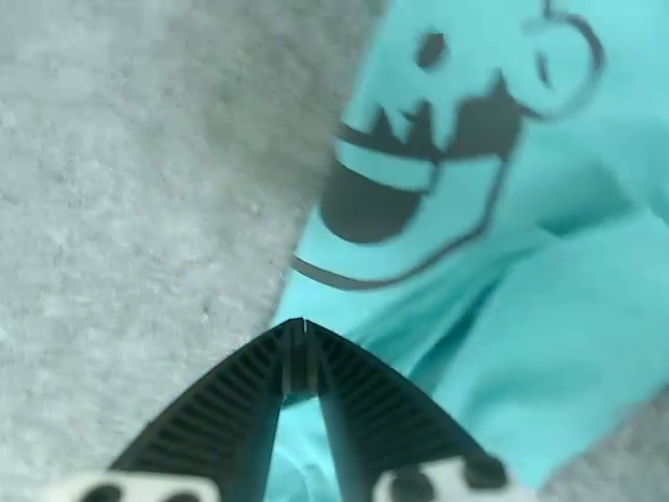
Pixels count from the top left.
The range from the camera to the teal shirt at pixel (x=502, y=263) is 15.9 centimetres.
The estimated depth of the surface at (x=9, y=91) from the camera is 18.4 centimetres.
Looking through the camera, the surface at (x=488, y=127) is about 15.5 centimetres away.
From where the picture was taken, the surface at (x=455, y=469) is about 7.7 centimetres away.
The surface at (x=287, y=95) is more remote from the camera than the surface at (x=150, y=479) by 8.9 centimetres.
The distance between the camera and the surface at (x=358, y=91) comes out to 16.1 centimetres.
